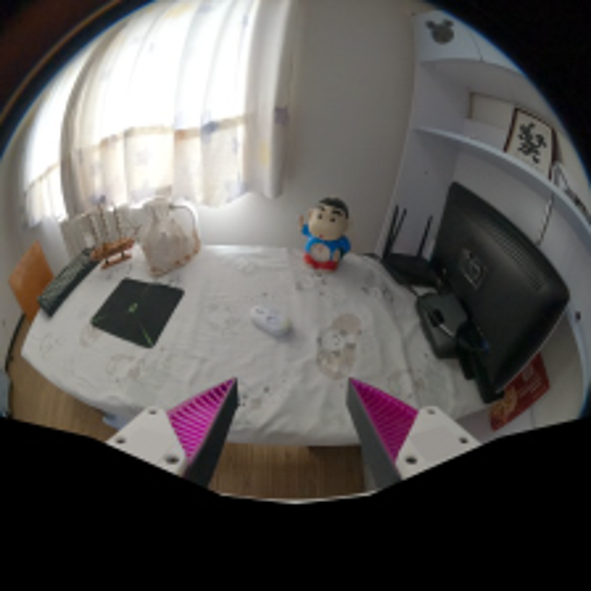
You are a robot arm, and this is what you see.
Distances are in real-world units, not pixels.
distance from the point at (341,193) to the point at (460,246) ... 55.5 centimetres.
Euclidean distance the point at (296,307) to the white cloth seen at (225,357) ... 22.6 centimetres.
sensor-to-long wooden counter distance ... Not in view.
